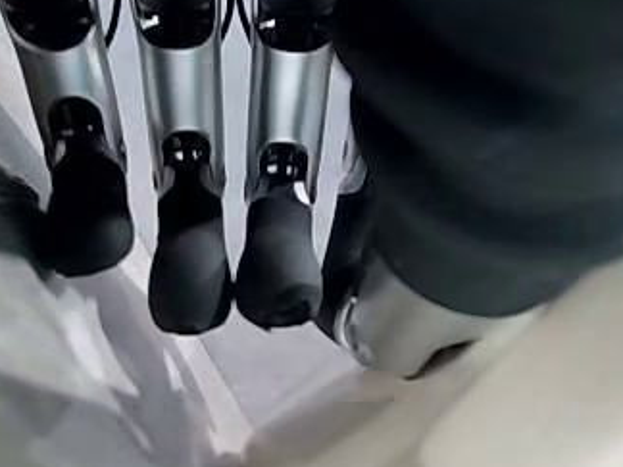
In this picture, how far from the camera is the point at (97, 70) (inches)?
about 4.9 inches

What is the distance between the camera and the point at (283, 102) (inches)?
about 5.0 inches

Tell me which of the point at (502, 14) and the point at (264, 52) is more distant from the lens.
the point at (264, 52)

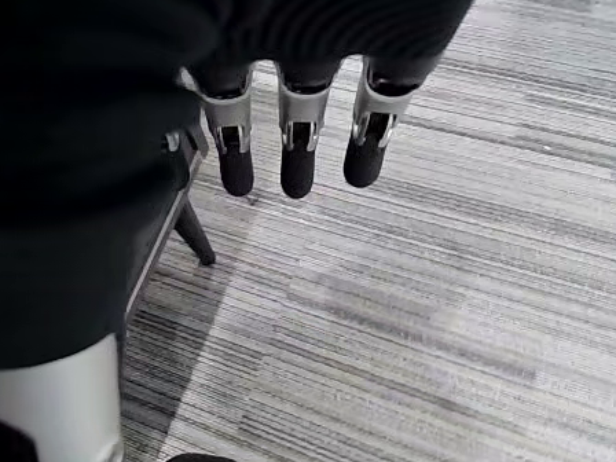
In this picture, how far from the camera is the point at (571, 211) (inches)?
about 25.6 inches

What is the distance between the camera and the point at (292, 260) (inches)?
about 24.4 inches

Tell me which of the point at (255, 385) and the point at (569, 183) is more distant from the lens.
the point at (569, 183)

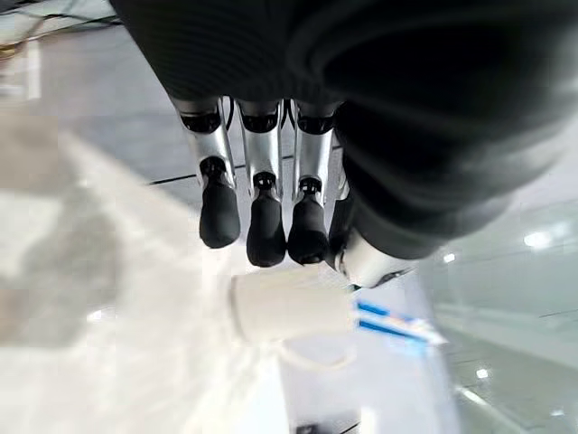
In this picture, how far from the camera is the point at (298, 249) (inches)?
about 4.9 inches

What is the distance between the camera and the point at (527, 391) (inches)?
about 20.1 inches

Tell me which of the point at (321, 296) and the point at (209, 155) is more distant from the lens.
the point at (321, 296)

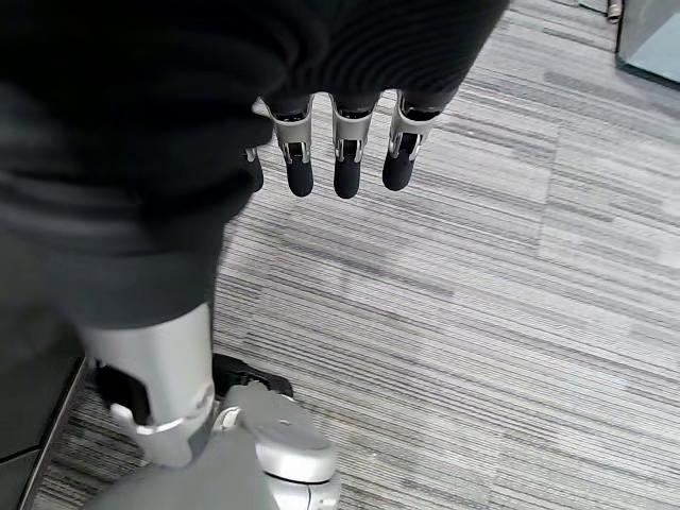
In this picture, how far from the camera is the point at (676, 137) (inches)?
about 26.5 inches

What is the distance between the camera and the point at (209, 206) (inches)?
about 2.5 inches

Tell me which of the point at (198, 215) and the point at (618, 61) is more distant from the lens.
the point at (618, 61)

